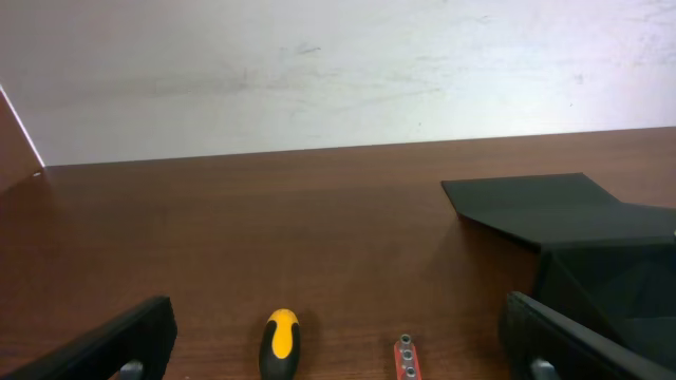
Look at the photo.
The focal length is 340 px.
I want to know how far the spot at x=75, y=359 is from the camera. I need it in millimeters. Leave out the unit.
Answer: 61
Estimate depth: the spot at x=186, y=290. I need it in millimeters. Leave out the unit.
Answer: 336
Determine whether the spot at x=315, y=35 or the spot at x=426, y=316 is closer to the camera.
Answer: spot at x=426, y=316
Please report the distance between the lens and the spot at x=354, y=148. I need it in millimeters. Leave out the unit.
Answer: 614
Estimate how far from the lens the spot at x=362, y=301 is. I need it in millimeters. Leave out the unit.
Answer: 314
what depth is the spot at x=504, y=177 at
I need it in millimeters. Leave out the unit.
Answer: 497
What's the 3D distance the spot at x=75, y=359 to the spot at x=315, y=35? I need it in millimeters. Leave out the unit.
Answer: 540
